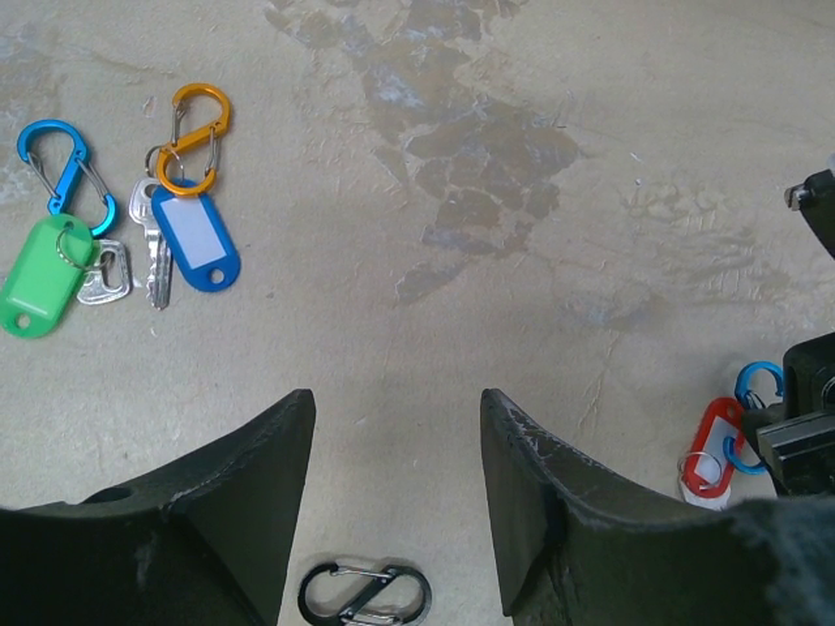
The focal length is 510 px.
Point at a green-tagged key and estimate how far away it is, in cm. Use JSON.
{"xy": [59, 247], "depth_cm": 18.4}
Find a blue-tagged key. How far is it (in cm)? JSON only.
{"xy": [189, 221], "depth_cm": 20.2}
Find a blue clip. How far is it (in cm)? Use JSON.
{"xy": [80, 166], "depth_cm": 19.6}
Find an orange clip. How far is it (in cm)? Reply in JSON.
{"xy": [213, 131], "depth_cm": 20.8}
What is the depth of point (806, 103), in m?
0.275
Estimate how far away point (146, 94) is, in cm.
21.0
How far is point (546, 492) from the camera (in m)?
0.077
